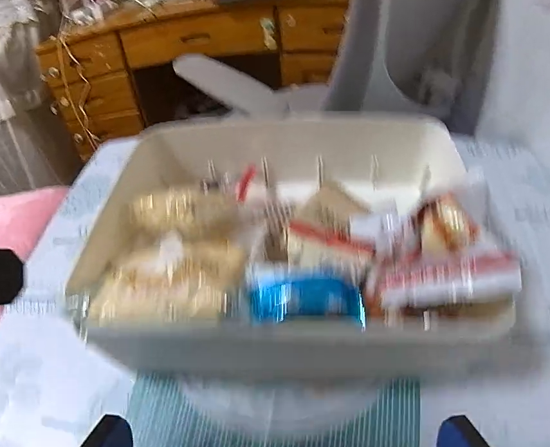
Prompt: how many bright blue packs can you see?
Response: just one

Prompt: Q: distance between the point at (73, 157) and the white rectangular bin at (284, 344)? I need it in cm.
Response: 156.3

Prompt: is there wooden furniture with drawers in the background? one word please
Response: yes

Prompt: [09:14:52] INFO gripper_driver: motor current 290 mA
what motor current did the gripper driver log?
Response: it logged a motor current of 290 mA.

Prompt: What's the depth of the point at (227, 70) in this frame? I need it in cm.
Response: 62.4

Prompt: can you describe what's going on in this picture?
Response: a pale rectangular bin full of wrapped packs sits on a light patterned surface, and the shot is pretty blurry. the packs are a mix of yellowish, red and white, and bright blue. behind it there's a wooden desk with drawers and something grey in front of it.

